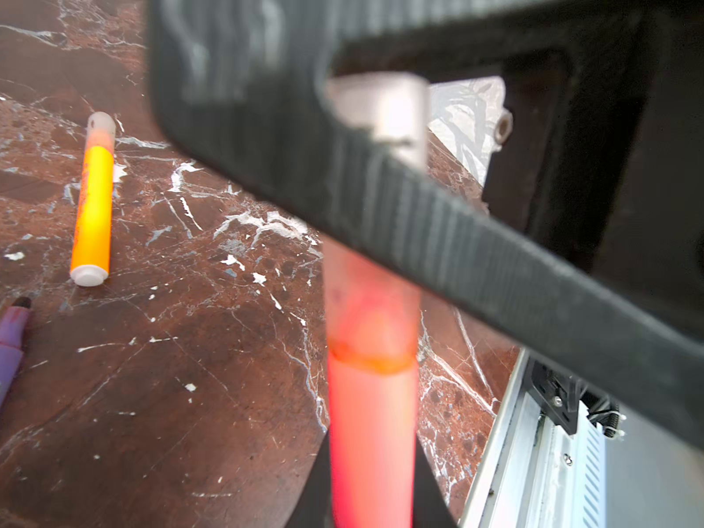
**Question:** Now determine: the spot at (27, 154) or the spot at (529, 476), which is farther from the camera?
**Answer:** spot at (529, 476)

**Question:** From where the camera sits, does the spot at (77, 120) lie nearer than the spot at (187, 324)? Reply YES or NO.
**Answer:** NO

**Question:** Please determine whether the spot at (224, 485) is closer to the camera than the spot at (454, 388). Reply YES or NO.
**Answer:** YES

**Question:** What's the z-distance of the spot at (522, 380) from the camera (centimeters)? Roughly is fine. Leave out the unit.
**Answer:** 32

